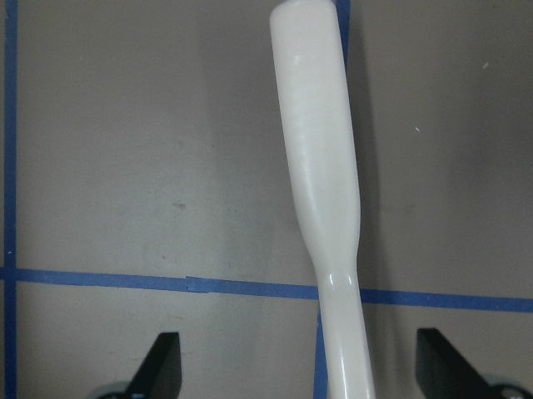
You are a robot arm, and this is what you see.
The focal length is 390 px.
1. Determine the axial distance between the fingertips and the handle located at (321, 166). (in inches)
It's 2.3 in.
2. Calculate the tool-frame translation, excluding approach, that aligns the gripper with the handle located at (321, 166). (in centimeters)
Aligning the claw with the handle located at (321, 166) in the tool frame takes 1.6 cm right and 7.1 cm up.
